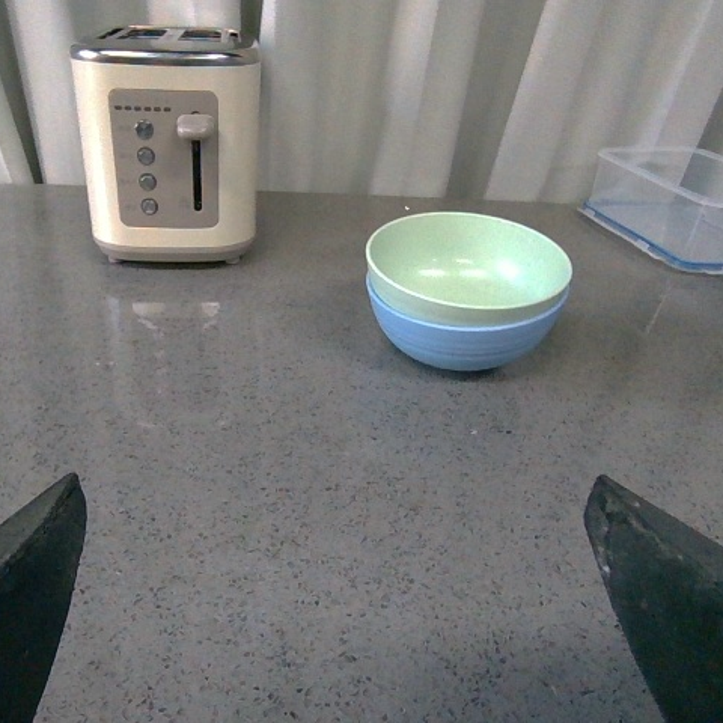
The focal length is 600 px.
Input: Tell me which way, left or right, the TCP should go for the green bowl at (460,270).
Output: right
Input: In the end effector's frame, what's the up/down move from the current aim to the toaster at (169,97)? Measure in mm.
Output: up: 21 millimeters
Input: Could you work out how far sideways the hand needs to shift to line up with the blue bowl at (436,345)? Measure in mm.
Output: right: 98 millimeters
Input: What's the approach-axis offset to the toaster at (169,97) from the fingertips? Measure in mm.
Output: approx. 428 millimeters
Input: What's the lateral misalignment of the toaster at (169,97) relative to the jaws? Measure in mm.
Output: left: 89 millimeters
Input: Is the green bowl at (460,270) beyond where the jaws end up after a 800 millimeters advance along their pointing direction?
Output: no
